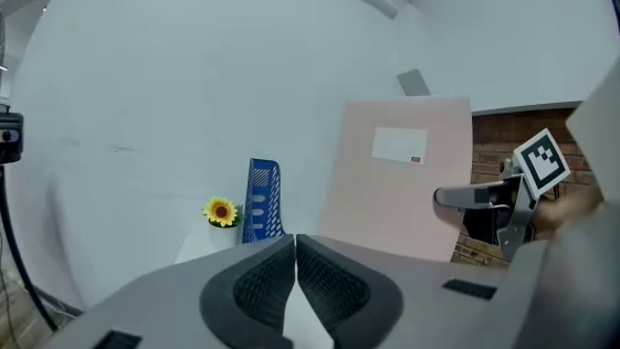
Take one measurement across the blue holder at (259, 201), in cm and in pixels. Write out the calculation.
Physical size ≈ 12.1 cm
Opposite edges: (245, 201), (280, 201)
Size in pixels = 280 − 245 = 35 px
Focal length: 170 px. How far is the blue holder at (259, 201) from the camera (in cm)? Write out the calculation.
Distance = focal length × physical size / size in pixels = 170 × 12.1 / 35 = 58.8 cm
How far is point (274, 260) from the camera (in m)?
0.084
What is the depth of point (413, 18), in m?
0.735
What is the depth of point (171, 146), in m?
0.501
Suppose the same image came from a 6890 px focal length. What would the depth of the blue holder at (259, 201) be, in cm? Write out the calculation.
Distance = focal length × physical size / size in pixels = 6890 × 12.1 / 35 = 2382.0 cm
